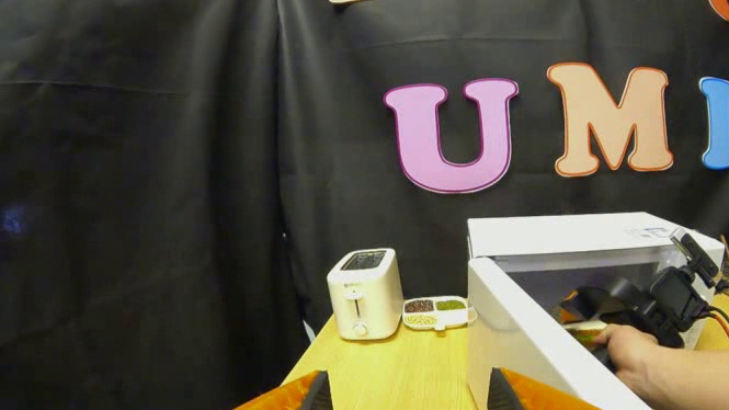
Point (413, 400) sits 0.465 m from the camera.
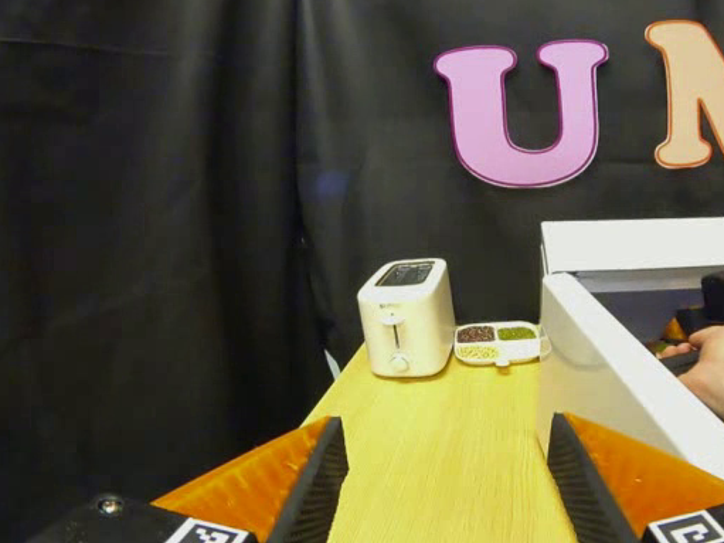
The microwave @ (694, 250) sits 0.423 m from the camera.
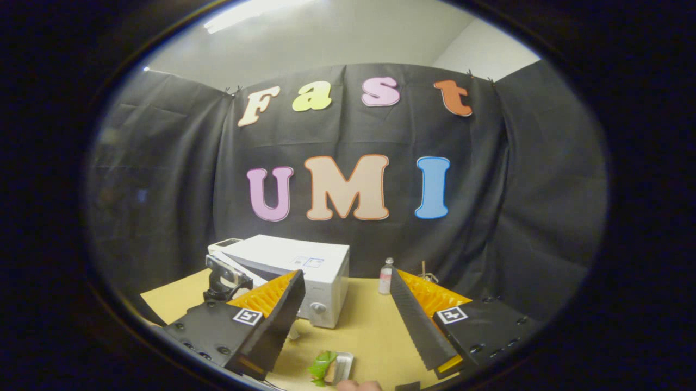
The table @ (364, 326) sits 0.433 m from the camera.
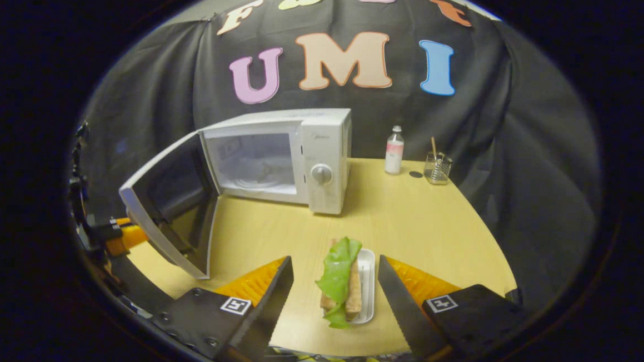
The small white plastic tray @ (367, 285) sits 0.244 m from the camera.
